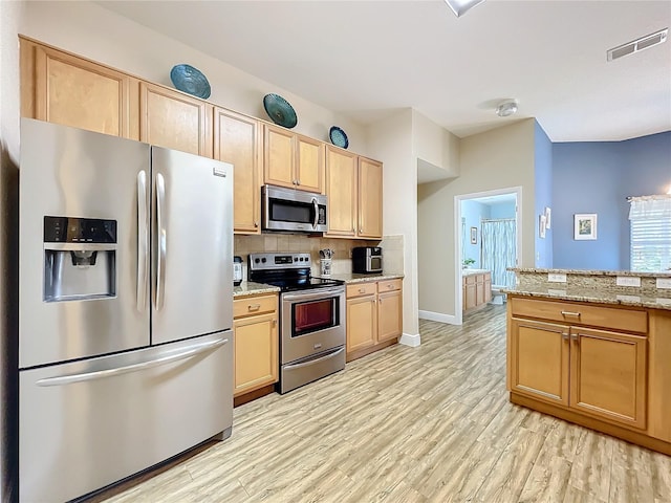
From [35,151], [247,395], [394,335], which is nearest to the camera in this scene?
[35,151]

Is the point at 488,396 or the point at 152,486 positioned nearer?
the point at 152,486

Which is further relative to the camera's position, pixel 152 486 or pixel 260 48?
pixel 260 48

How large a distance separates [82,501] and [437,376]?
264cm

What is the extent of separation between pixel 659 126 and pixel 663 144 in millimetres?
368

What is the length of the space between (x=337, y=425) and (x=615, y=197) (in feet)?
18.1

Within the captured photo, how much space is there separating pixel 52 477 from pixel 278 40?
10.1 feet

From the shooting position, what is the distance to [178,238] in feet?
5.44

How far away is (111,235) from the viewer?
4.70ft

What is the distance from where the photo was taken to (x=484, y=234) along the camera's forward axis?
23.8 feet

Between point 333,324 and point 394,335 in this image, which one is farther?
point 394,335

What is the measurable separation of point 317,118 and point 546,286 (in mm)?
2988

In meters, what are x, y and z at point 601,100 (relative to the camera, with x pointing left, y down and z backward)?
(-3.09, -1.76, -3.41)

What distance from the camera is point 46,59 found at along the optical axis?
5.57 ft

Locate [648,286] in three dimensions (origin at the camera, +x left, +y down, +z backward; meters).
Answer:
(-2.09, 0.23, -1.96)

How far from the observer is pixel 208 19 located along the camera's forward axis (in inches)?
87.7

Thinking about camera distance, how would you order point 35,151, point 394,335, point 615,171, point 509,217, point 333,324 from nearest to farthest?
point 35,151 < point 333,324 < point 394,335 < point 615,171 < point 509,217

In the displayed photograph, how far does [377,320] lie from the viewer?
11.4ft

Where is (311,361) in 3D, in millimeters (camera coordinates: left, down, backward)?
(218, 1011, -2709)

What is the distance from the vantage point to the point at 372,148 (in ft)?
13.5

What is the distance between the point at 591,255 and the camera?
15.4ft

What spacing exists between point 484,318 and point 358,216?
327 cm

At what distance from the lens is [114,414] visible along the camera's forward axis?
1.44 metres
